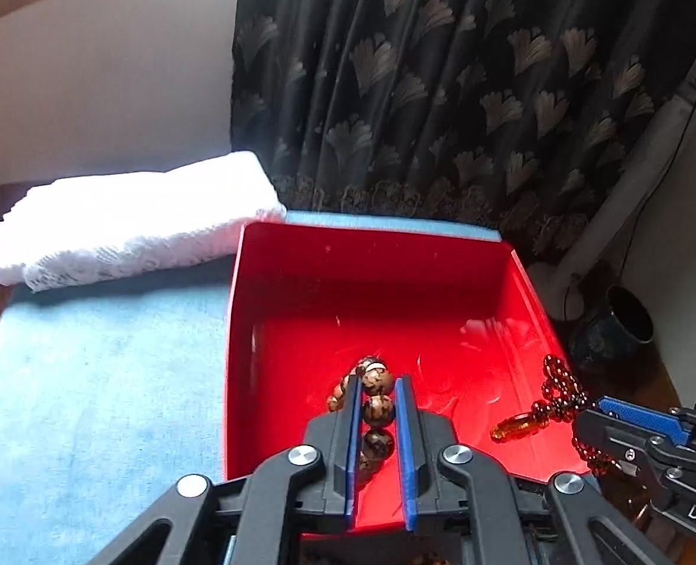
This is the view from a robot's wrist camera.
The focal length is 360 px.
* **front-most of the surface at (341, 453), the surface at (550, 192):** The surface at (341, 453).
* **the surface at (416, 2) depth:** 55.1 centimeters.
* **the surface at (274, 270) depth from viewpoint:** 31.8 centimeters.
* **Euclidean distance the surface at (416, 2) to the surface at (274, 270):** 62.5 centimeters.
* **the surface at (202, 227) distance from the surface at (213, 249):** 2.4 centimeters.
* **Distance (the surface at (341, 453), the surface at (109, 80)):** 106.9 centimeters.
* **the surface at (202, 227) camera range:** 29.9 centimeters.
* **lens-to-surface at (213, 249) distance:** 31.5 centimeters.
